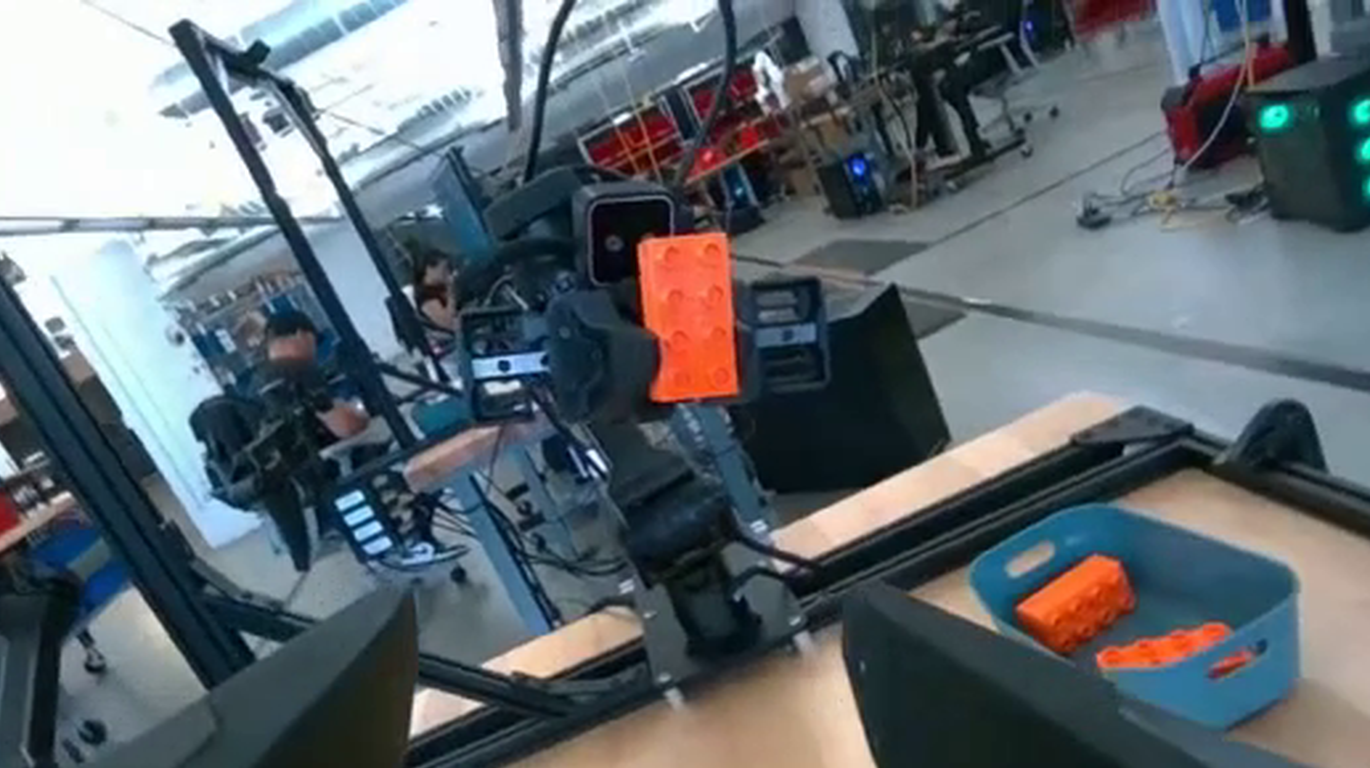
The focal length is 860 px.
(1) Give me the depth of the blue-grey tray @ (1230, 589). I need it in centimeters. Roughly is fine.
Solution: The camera is 45 cm from the blue-grey tray @ (1230, 589).
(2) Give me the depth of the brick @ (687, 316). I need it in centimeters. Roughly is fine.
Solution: The camera is 37 cm from the brick @ (687, 316).
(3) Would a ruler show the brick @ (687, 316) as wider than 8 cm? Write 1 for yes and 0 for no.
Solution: 0
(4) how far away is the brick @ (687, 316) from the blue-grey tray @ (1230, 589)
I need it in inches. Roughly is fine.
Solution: About 13 in apart.
